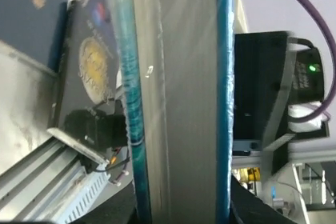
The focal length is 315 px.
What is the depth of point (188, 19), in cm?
6.8
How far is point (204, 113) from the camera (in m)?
0.07
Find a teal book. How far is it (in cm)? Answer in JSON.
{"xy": [179, 90], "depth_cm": 7.3}
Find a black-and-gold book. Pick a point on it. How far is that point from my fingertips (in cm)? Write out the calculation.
Where the fingertips would meet: at (184, 163), depth ≈ 14.9 cm
Black-and-gold book: at (91, 62), depth ≈ 49.2 cm
Forward = object depth - fingertip depth = 49.2 - 14.9 = 34.3 cm
Right of the fingertips ≈ -14.9 cm
Down from the fingertips ≈ -11.4 cm
Total distance = sqrt(forward^2 + right^2 + down^2) = sqrt(34.3^2 + (-14.9)^2 + (-11.4)^2) = 39.1 cm
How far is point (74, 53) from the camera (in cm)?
44.5
